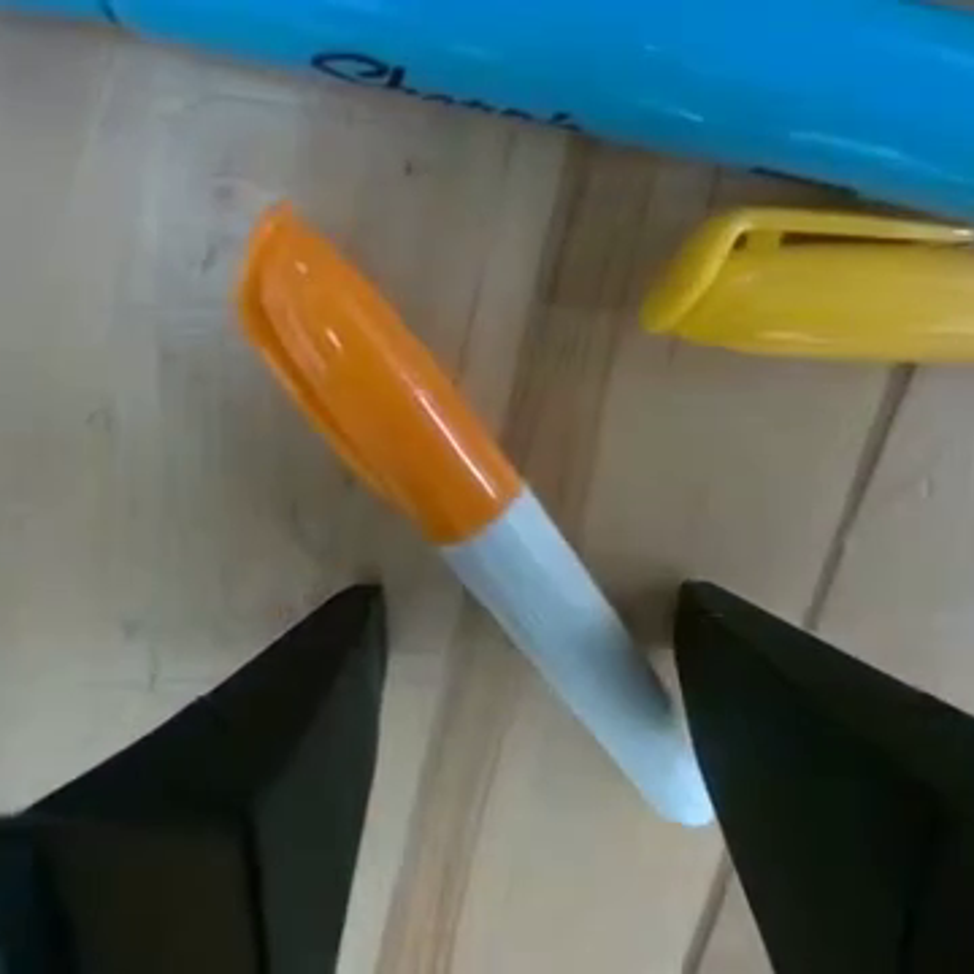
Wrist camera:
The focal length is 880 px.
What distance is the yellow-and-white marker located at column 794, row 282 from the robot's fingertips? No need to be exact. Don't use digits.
Two inches
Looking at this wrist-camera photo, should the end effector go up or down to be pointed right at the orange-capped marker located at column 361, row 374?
Up
